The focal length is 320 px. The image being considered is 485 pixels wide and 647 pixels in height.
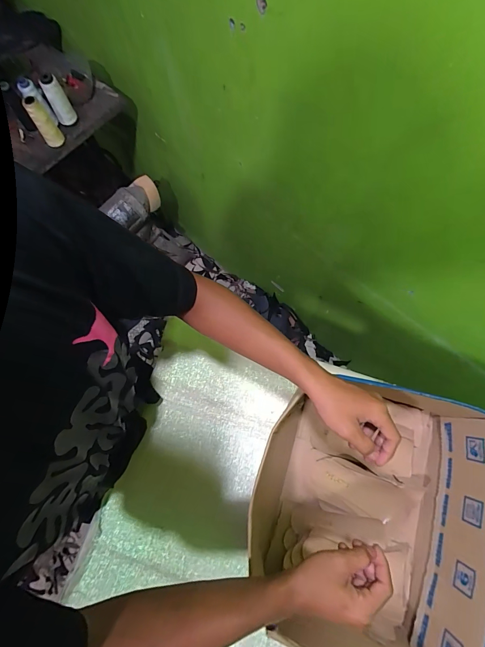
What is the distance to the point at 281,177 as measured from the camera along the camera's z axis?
753mm

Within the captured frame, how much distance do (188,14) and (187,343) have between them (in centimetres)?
60.7

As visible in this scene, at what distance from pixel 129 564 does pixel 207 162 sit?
3.063 feet

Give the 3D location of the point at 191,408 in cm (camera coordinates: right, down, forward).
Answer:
(-10.2, 16.9, 63.7)

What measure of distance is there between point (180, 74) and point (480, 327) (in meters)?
0.840

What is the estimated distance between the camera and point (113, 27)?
0.769 meters

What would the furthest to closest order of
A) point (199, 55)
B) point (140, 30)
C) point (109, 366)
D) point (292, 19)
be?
point (140, 30) > point (199, 55) > point (292, 19) > point (109, 366)

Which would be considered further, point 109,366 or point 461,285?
point 461,285

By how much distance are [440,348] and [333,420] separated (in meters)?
0.583

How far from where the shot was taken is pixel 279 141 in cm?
67.4

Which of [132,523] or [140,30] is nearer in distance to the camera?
[132,523]

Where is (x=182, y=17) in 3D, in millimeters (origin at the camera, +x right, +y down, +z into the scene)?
(-112, -569, 598)

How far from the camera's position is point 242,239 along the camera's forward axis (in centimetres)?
112.6

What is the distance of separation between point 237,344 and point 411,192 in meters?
0.399

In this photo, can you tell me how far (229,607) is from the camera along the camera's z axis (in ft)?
1.148

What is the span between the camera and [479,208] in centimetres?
49.1

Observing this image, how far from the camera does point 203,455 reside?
2.008 feet

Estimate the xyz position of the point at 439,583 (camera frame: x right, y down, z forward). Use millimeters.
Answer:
(285, 376, 463)

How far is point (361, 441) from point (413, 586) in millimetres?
373

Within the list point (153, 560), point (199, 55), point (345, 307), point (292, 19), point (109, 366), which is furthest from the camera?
point (345, 307)

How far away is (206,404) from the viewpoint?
2.097ft

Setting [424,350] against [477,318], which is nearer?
[477,318]

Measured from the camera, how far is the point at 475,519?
1.459 feet
